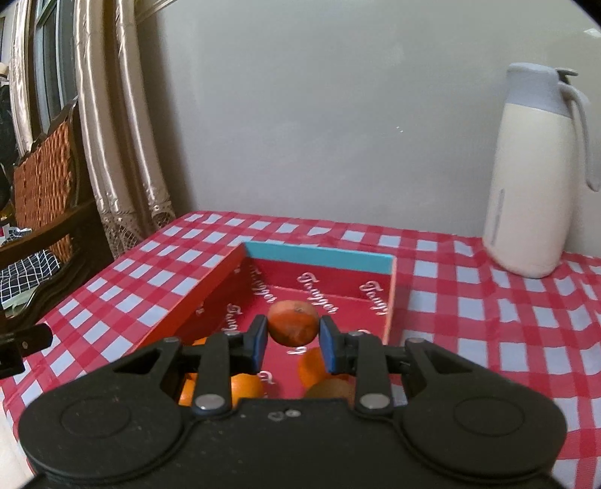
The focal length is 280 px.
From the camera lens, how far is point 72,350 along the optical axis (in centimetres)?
25.0

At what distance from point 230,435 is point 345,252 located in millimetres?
238

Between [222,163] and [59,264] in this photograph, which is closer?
[222,163]

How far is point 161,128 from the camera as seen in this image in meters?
0.59

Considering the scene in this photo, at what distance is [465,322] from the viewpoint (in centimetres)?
23.8

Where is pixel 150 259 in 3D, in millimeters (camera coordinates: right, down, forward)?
(-238, 7, 427)

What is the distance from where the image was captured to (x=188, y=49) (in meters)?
0.46

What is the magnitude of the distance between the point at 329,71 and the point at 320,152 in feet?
0.48

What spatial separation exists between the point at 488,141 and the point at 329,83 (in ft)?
0.89

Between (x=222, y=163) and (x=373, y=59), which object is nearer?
(x=373, y=59)

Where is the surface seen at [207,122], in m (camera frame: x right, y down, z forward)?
(-0.184, -0.286, 0.538)

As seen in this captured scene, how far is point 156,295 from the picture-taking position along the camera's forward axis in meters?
0.34

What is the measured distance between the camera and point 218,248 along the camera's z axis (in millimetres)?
434

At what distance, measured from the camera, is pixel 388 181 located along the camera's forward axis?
44.2 cm

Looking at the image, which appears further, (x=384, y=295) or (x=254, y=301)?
(x=254, y=301)

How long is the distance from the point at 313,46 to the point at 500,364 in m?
0.51

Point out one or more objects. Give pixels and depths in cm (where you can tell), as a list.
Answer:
- red box (210, 289): 26.4 cm
- brown kiwi (329, 389): 15.2 cm
- cream thermos jug (534, 177)
- orange tangerine (293, 322): 13.1 cm

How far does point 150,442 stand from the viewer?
0.04 m
